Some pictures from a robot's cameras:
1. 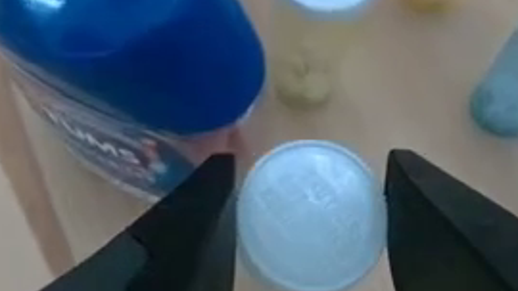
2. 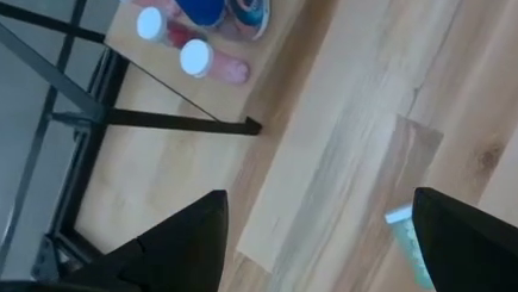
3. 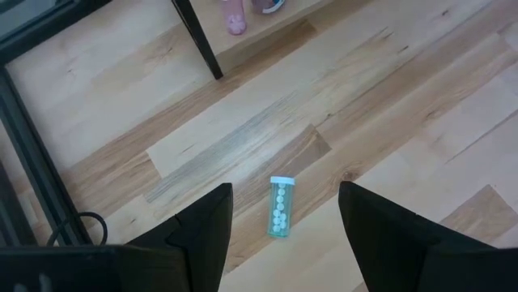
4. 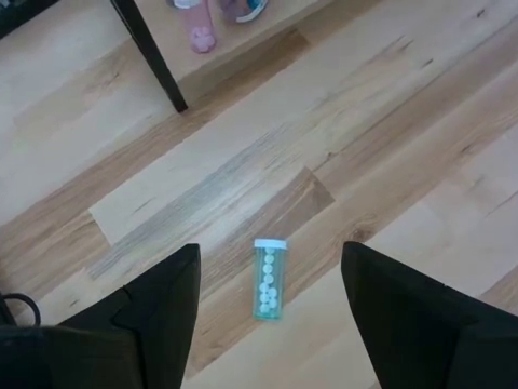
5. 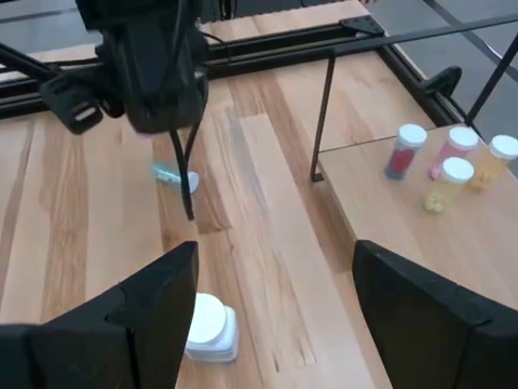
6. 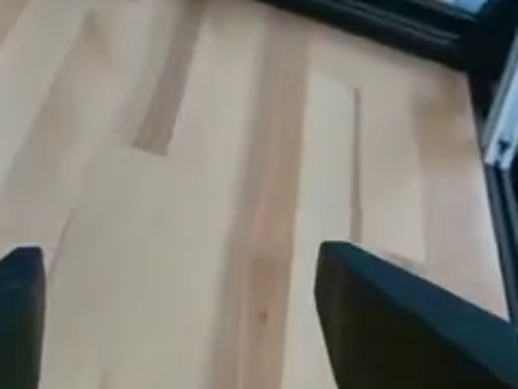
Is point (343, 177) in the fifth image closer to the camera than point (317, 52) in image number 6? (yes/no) Yes.
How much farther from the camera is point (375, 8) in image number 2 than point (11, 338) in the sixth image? 25.0 centimeters.
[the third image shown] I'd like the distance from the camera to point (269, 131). Around 32.0 centimeters.
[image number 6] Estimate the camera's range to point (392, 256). Around 47.0 centimeters.
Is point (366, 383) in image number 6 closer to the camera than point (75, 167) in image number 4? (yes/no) Yes.
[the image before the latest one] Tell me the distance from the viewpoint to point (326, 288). Around 37.1 centimeters.
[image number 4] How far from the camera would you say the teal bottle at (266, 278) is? Around 28.4 centimeters.
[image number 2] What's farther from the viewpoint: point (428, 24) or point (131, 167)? Point (131, 167).
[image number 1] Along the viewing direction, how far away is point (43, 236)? Around 24.1 centimeters.
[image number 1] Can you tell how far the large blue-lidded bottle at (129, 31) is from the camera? Around 11.8 centimeters.
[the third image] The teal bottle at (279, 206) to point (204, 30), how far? Around 21.8 centimeters.
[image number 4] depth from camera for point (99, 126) Around 33.8 centimeters.
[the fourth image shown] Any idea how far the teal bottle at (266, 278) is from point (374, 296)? Around 20.3 centimeters.
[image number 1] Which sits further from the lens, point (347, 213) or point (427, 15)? Point (427, 15).
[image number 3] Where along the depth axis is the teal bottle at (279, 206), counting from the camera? Around 28.4 centimeters.
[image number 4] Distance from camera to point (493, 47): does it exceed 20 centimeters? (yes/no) Yes.
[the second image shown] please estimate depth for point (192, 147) Around 42.7 centimeters.
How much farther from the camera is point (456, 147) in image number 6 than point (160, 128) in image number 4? 23.8 centimeters.
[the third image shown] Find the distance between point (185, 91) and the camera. Around 34.0 centimeters.
